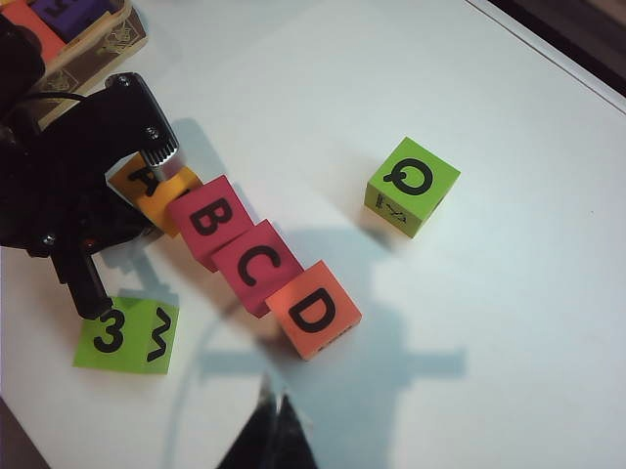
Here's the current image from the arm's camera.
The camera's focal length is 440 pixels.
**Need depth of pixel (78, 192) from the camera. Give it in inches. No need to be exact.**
11 inches

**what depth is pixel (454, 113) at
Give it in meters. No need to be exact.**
0.41 meters

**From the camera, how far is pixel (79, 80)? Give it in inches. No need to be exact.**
17 inches

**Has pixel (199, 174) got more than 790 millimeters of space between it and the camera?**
No

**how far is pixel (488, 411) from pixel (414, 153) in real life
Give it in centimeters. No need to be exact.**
20 centimeters

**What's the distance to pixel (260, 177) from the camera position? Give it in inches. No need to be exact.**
16 inches

